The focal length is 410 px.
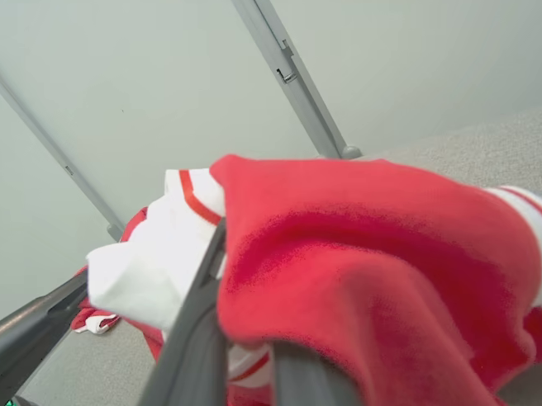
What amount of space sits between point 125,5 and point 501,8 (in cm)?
67.1

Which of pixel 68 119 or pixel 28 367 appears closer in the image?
pixel 28 367

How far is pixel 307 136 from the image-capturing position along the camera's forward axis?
0.844 metres

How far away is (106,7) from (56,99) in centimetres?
39.4

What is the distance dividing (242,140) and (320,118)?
7.87 inches

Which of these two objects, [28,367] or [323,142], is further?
[323,142]

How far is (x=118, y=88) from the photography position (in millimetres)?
980

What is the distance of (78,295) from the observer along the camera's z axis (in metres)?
0.194

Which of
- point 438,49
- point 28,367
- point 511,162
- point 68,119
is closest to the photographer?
point 28,367

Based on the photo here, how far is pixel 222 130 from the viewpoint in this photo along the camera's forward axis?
931mm

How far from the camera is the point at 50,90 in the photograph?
107.5 centimetres

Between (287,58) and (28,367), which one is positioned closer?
(28,367)

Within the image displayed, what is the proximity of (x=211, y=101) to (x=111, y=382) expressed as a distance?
63.8 cm

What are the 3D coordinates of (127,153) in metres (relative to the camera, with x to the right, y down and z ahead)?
(-0.408, -0.143, 1.134)

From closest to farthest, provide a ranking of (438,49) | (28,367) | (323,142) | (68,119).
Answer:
(28,367) → (438,49) → (323,142) → (68,119)

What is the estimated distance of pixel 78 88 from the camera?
3.380 feet

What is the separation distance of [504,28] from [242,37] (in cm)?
42.1

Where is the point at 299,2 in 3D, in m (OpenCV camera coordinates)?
(0.048, -0.339, 0.687)

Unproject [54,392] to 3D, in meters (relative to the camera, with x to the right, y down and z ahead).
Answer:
(-0.248, 0.219, 0.453)

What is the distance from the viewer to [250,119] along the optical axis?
87.6cm

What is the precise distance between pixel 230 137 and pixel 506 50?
1.792 feet

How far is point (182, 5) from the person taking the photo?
29.96 inches

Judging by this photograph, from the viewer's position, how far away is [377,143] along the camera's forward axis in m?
0.792
